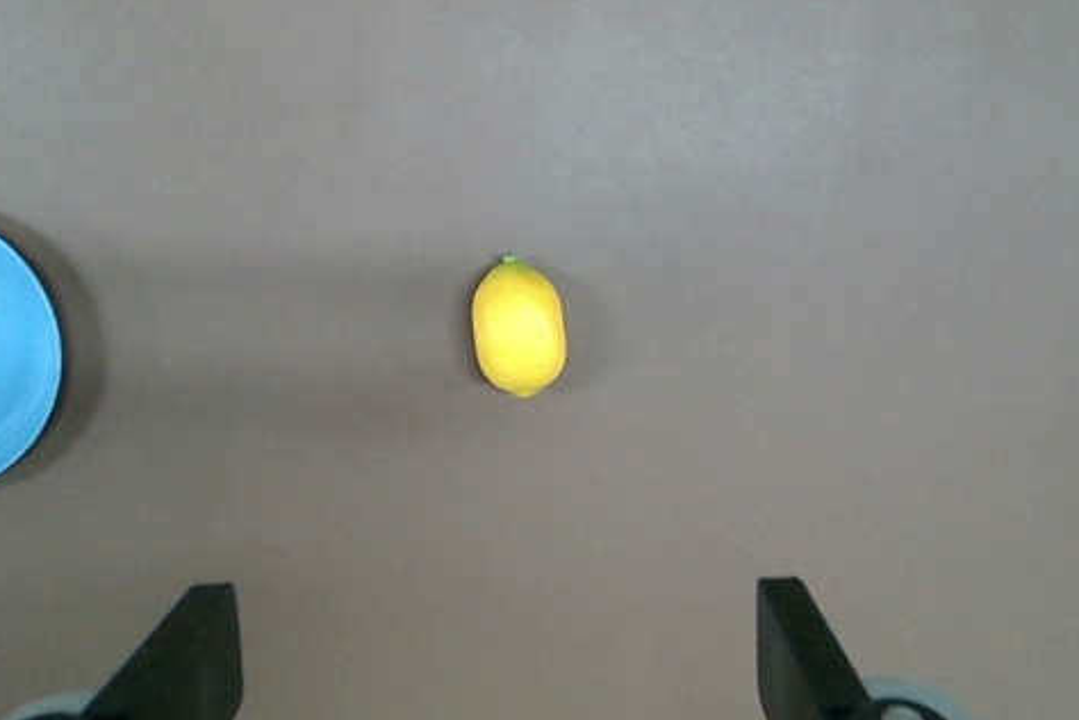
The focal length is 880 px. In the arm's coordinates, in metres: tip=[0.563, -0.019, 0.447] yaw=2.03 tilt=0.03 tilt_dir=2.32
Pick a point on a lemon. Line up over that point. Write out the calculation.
Lemon: pixel (520, 340)
Where the gripper would land: (517, 299)
Offset right in the picture: about 0.001 m
Offset up in the picture: about -0.024 m
Picture right, in the arm's axes = (cos(yaw), sin(yaw)) = (cos(2.03), sin(2.03)) = (-0.443, 0.896)
Picture up, in the arm's axes = (-sin(yaw), cos(yaw)) = (-0.896, -0.443)
Move = offset right * picture right + offset up * picture up = 0.001 * (-0.443, 0.896) + (-0.024) * (-0.896, -0.443) = (0.021, 0.012) m
New position = tip + move = (0.563, -0.019) + (0.021, 0.012) = (0.584, -0.007) m
Length of the move = sqrt(0.021^2 + 0.012^2) = 0.024 m
Lined up before moving (within 0.02 m)? 0.024 >= 0.02, so no
